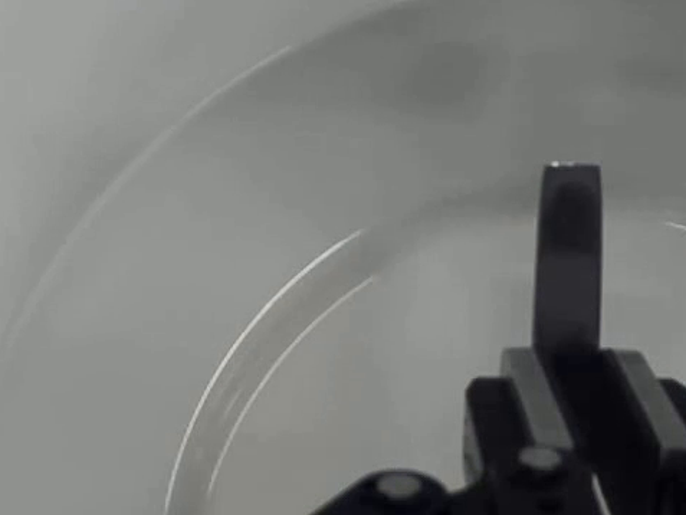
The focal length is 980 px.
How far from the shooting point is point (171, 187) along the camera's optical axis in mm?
188

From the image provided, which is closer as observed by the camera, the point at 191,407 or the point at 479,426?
the point at 479,426

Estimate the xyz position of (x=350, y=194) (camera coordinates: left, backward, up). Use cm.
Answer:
(-0.2, -19.6, 1.2)

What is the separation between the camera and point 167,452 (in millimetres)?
205

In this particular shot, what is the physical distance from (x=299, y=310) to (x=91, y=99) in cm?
6.2

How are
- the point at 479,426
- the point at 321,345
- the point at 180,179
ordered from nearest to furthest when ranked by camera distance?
1. the point at 479,426
2. the point at 180,179
3. the point at 321,345

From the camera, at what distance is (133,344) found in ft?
0.643

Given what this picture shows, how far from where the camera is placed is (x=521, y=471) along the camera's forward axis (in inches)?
4.72

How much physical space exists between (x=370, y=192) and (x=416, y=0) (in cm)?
3.8

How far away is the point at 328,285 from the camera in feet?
0.669

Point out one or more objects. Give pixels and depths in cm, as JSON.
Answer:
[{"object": "knife", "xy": [568, 262], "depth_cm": 17.1}, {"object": "plate", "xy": [79, 386], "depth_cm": 19.5}]

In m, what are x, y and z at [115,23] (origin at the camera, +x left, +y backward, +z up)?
(0.047, -0.207, 0.048)

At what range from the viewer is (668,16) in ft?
0.609

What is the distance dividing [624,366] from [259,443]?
0.280 feet

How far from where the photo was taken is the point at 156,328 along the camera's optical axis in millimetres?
196

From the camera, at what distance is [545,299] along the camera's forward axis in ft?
0.560

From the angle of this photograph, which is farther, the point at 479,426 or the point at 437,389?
the point at 437,389

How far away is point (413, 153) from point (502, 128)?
0.018 m
